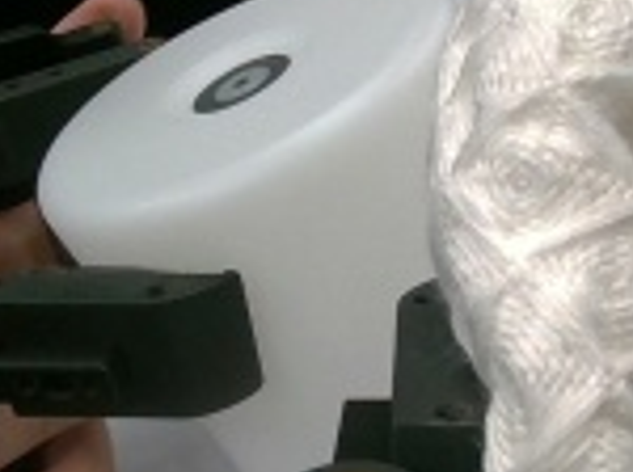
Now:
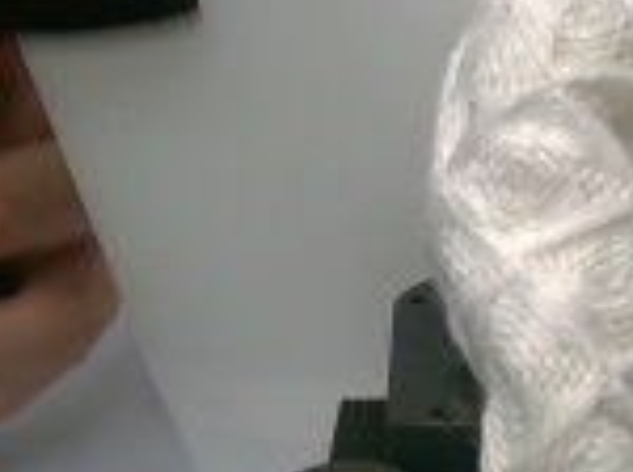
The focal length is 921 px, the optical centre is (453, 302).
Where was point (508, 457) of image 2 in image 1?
moved
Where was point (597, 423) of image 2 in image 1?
moved
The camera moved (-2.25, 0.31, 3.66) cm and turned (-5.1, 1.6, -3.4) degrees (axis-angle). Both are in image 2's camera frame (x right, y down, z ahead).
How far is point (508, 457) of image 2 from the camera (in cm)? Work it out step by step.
In image 1: it moved, so can't triangulate
Depth by eye ≈ 7.3 cm
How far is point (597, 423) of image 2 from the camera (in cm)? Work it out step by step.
In image 1: it moved, so can't triangulate
Depth by eye ≈ 7.2 cm
